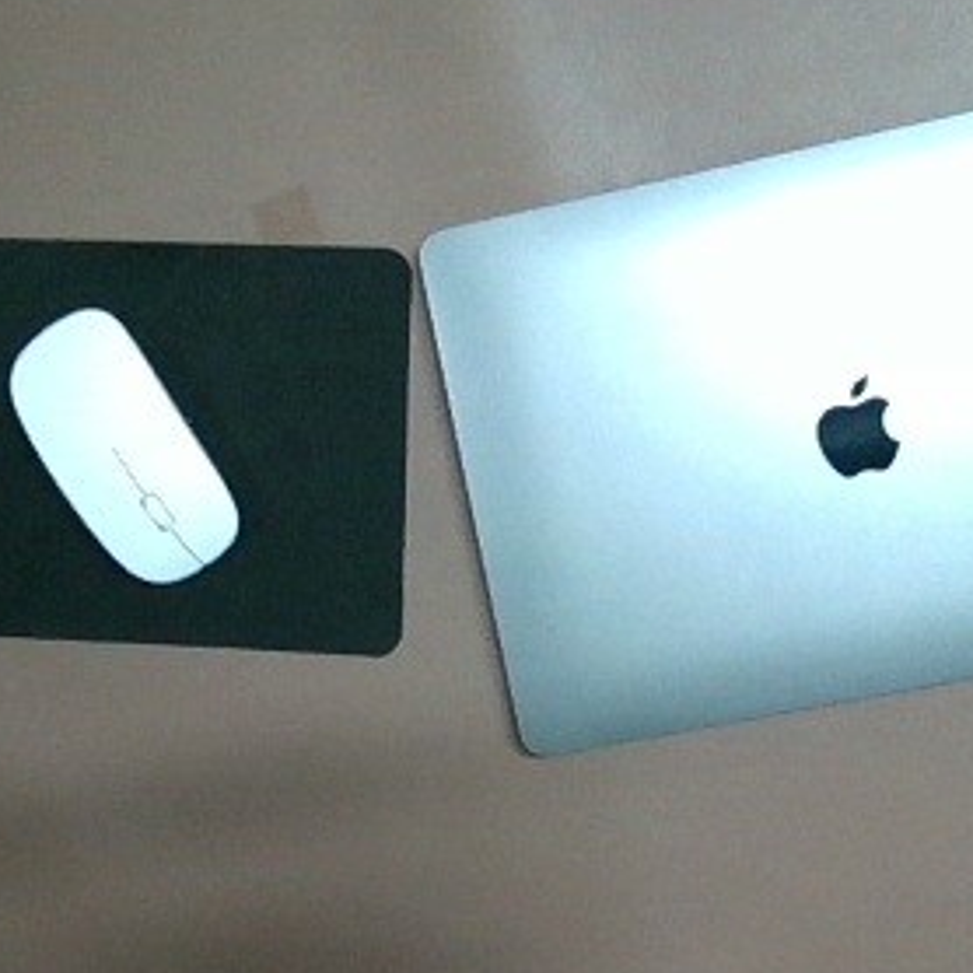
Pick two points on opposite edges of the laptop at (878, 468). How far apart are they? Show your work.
Physical size: about 21.0 cm
Edges: (815, 150), (922, 685)
Apparent size = sqrt((922 - 815)^2 + (685 - 150)^2) = 546 px
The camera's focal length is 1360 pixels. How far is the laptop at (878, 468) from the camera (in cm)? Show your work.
Depth = focal length * physical size / apparent size = 1360 * 21.0 / 546 = 52.3 cm
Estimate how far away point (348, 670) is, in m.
0.563
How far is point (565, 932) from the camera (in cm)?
57.6
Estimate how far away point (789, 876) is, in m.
0.563
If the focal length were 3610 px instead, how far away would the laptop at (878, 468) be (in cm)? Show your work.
Depth = focal length * physical size / apparent size = 3610 * 21.0 / 546 = 138.8 cm
